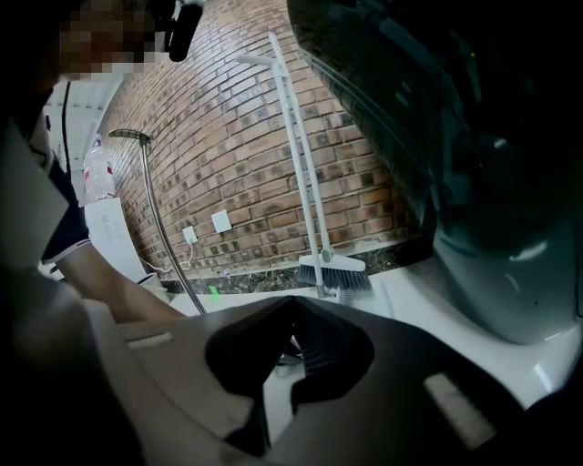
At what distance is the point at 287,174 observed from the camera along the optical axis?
0.48m

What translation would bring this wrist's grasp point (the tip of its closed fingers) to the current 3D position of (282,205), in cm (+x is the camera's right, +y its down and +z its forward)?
(-3.7, -15.2, 41.5)

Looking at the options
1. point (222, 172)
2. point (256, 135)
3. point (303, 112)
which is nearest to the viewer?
point (303, 112)

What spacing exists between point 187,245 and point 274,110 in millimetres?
802

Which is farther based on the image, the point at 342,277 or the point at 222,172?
the point at 222,172

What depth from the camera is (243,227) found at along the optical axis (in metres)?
0.57

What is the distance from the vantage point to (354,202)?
47.6 centimetres

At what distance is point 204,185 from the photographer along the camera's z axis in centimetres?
54.9

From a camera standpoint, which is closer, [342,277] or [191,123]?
[342,277]

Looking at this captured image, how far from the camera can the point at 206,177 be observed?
53.6cm

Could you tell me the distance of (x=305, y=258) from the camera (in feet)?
1.58

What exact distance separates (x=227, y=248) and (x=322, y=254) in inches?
18.21

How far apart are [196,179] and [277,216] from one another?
43.6 cm

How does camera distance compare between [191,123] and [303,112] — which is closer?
[303,112]

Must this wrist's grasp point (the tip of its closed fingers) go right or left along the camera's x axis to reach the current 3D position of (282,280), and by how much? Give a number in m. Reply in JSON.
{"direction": "left", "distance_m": 0.045}

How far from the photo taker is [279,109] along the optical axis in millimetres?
414

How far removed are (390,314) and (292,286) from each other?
40.0 centimetres

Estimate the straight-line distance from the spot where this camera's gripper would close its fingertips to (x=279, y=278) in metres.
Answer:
0.52

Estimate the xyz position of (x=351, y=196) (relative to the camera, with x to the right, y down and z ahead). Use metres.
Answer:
(0.207, -0.127, 0.473)

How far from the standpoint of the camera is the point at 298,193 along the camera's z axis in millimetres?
500

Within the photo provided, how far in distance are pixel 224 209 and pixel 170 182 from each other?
1.305 feet

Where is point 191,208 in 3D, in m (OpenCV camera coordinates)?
(-0.517, -0.111, 0.595)

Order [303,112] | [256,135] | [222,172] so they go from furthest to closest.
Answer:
[222,172] → [256,135] → [303,112]

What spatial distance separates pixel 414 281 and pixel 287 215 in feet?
1.79

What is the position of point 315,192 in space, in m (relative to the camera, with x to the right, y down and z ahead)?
(0.058, -0.104, 0.362)

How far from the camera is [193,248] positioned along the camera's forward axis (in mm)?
667

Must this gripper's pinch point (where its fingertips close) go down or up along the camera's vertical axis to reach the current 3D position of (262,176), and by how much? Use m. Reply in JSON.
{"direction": "up", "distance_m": 0.264}
